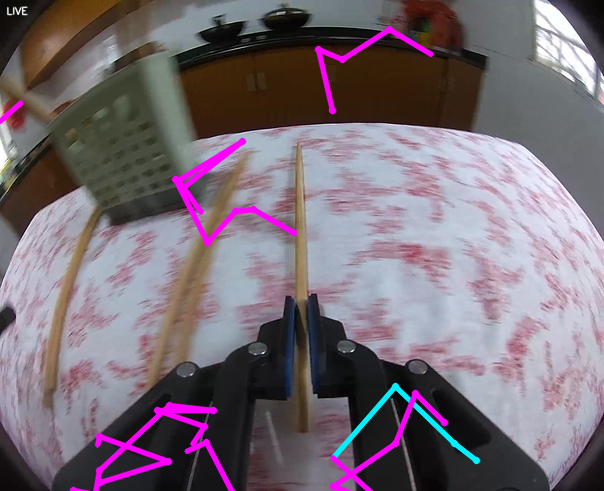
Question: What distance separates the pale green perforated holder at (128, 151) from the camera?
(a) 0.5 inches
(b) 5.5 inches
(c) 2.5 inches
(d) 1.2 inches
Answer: (b) 5.5 inches

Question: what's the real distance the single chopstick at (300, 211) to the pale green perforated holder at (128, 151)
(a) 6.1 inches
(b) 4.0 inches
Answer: (a) 6.1 inches

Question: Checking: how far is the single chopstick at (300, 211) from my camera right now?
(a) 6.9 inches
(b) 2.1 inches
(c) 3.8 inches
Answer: (a) 6.9 inches

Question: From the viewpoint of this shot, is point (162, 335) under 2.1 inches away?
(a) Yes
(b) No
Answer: (b) No

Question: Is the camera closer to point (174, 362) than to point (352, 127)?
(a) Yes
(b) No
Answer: (a) Yes

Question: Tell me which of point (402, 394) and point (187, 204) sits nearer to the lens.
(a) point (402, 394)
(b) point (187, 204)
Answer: (a) point (402, 394)

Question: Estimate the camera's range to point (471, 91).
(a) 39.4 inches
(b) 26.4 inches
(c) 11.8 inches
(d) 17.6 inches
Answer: (a) 39.4 inches

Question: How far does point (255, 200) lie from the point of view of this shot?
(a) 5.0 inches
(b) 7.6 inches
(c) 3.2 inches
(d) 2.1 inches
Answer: (b) 7.6 inches

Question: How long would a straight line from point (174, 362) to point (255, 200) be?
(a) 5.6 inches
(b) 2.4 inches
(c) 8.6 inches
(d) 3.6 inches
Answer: (a) 5.6 inches

